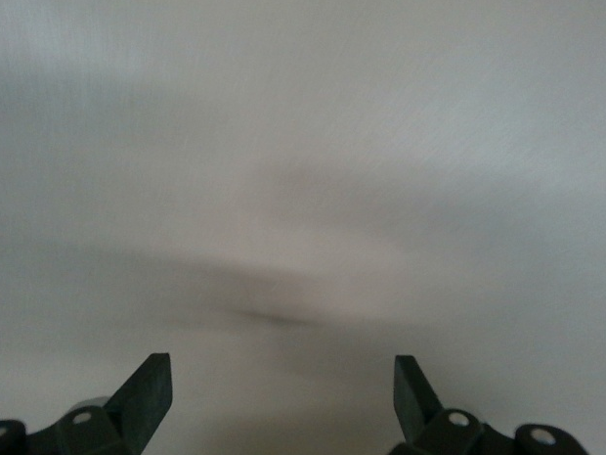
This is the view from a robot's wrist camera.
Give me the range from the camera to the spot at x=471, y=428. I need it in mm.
about 99mm
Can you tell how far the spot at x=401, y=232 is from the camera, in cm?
about 19.6cm
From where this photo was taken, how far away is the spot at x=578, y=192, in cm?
about 19.9cm
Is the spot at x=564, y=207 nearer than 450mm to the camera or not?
yes
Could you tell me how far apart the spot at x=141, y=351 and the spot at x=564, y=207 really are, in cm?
about 24.0cm
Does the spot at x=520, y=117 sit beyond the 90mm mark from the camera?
yes
